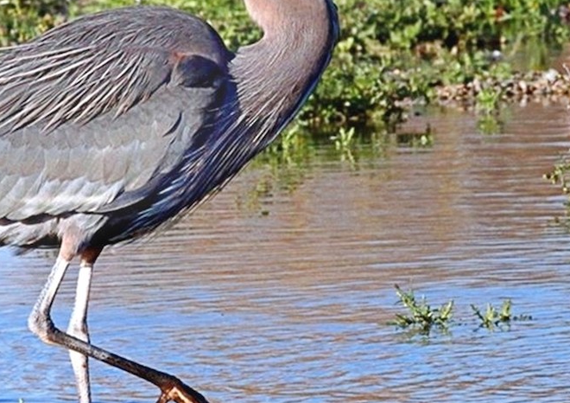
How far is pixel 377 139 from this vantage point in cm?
2556

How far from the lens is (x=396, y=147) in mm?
24888

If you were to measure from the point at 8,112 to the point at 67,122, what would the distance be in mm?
220

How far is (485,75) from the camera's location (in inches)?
1094

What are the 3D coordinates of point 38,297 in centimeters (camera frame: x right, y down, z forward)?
(-97, 38, 1802)

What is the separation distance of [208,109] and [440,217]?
5310 mm

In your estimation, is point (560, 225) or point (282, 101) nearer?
point (282, 101)

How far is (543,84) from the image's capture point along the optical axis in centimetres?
2754

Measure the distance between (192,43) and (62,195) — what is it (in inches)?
27.7

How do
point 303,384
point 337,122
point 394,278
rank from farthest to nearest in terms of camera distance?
1. point 337,122
2. point 394,278
3. point 303,384

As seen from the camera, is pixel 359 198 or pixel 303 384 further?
pixel 359 198

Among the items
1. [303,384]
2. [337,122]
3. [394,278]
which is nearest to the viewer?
[303,384]

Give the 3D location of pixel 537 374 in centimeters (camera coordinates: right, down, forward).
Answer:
(86, 59, 1570)

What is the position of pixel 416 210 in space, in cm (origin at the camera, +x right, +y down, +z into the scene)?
(61, 4, 2143)

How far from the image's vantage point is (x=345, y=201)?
72.3 feet

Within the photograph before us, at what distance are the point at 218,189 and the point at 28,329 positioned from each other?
874 millimetres

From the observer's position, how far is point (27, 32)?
1162 inches

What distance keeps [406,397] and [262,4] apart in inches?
76.4

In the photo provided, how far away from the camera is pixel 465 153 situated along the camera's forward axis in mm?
24081

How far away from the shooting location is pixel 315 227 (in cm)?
2104

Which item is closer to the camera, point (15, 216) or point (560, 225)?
point (15, 216)

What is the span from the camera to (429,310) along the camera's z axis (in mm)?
17089

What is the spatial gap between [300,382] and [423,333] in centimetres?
135
